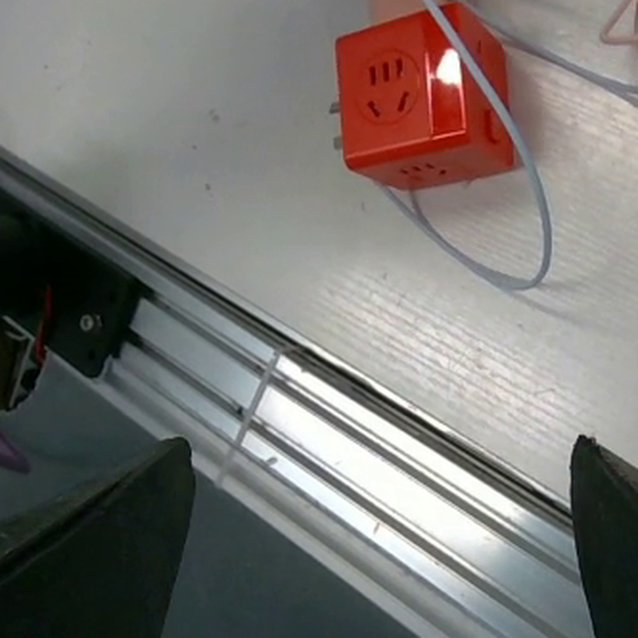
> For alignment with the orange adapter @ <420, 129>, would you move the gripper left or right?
That's right.
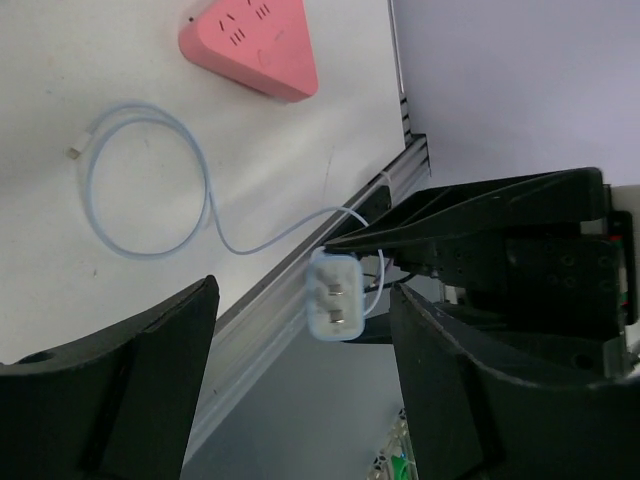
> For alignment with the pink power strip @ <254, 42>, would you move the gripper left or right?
That's left.
